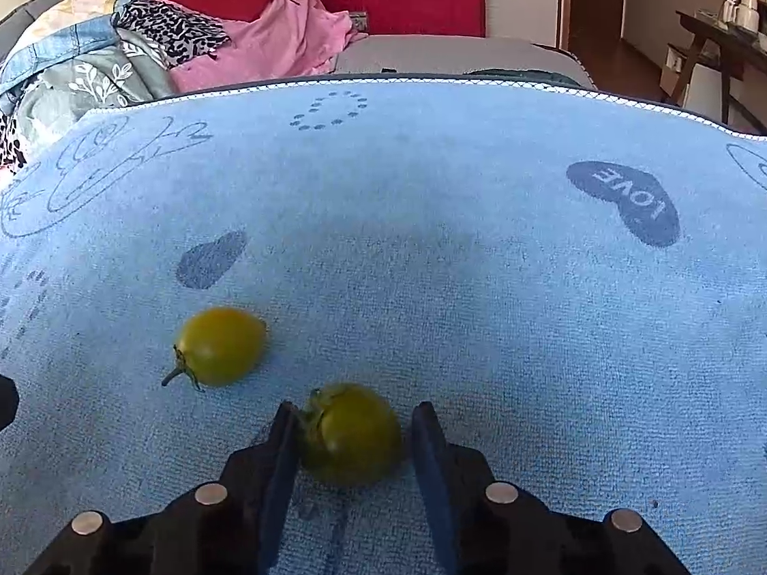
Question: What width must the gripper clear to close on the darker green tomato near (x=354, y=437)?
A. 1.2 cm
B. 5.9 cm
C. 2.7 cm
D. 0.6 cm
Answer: C

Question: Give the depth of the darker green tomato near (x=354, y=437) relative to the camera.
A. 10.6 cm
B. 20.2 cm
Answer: A

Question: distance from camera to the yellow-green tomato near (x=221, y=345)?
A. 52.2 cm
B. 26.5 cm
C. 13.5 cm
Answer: C

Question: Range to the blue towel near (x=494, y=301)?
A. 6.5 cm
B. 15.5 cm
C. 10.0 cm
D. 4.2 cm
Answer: B

